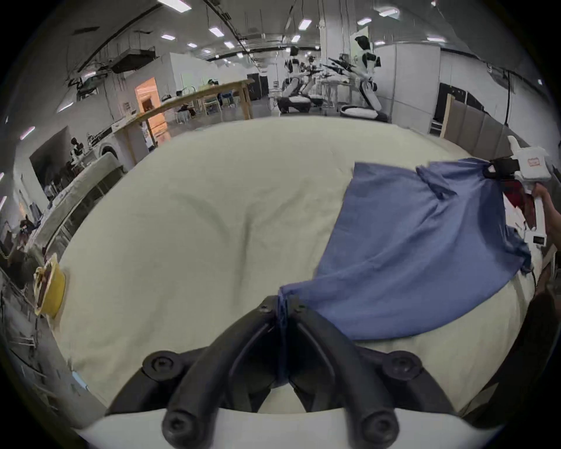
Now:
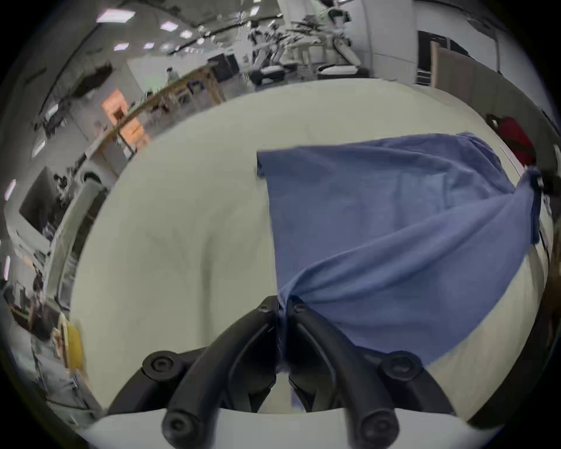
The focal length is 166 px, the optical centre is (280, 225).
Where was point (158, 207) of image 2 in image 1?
[197, 180]
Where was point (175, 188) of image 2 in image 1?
[217, 169]
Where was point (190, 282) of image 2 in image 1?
[231, 230]
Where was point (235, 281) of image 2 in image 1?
[276, 231]
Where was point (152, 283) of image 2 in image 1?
[185, 231]
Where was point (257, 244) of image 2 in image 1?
[295, 211]
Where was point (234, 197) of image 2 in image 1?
[275, 182]
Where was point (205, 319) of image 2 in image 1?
[242, 258]
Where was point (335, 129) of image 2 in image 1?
[354, 154]
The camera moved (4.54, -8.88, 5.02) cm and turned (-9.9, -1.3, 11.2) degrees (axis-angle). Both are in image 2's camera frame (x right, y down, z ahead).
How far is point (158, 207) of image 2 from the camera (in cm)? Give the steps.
In image 1: (197, 180)
Lens distortion: too large to triangulate
Depth by eye ≈ 28.5 cm
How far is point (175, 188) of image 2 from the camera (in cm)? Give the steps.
In image 1: (217, 169)
Lens distortion: too large to triangulate
Depth by eye ≈ 30.3 cm
